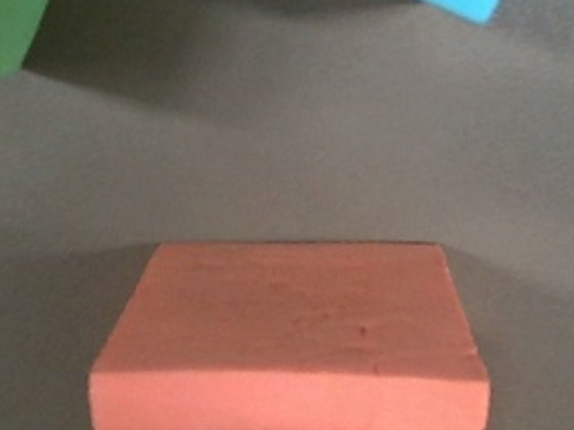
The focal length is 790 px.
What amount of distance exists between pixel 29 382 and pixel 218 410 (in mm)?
85

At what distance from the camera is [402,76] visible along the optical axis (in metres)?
0.163

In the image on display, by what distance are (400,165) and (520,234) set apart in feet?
0.103

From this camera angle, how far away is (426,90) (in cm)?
16.4

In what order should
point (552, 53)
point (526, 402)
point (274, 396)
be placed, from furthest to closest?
point (526, 402), point (552, 53), point (274, 396)

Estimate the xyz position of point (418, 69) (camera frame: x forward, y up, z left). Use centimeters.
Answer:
(16.2, 3.1, -2.8)

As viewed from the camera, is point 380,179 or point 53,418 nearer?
point 380,179

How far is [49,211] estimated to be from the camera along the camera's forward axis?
176 mm

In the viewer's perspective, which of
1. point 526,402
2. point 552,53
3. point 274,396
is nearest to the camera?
point 274,396

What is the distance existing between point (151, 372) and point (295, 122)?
0.068 m

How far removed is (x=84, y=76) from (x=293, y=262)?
0.059m

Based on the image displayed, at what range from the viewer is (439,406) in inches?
4.69

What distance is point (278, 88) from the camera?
0.165 meters

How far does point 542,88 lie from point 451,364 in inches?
2.75

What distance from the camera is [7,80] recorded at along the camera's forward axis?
6.60 inches

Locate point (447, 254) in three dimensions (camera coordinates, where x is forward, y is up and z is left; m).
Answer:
(0.175, -0.009, -0.036)

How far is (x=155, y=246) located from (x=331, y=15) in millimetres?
64

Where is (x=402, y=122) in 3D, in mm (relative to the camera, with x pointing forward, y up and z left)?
(166, 20, -25)

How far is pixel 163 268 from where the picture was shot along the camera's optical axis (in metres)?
0.161

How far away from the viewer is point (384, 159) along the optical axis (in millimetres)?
169

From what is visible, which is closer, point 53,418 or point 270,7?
point 270,7

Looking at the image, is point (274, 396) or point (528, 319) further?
point (528, 319)

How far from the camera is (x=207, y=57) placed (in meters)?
0.164
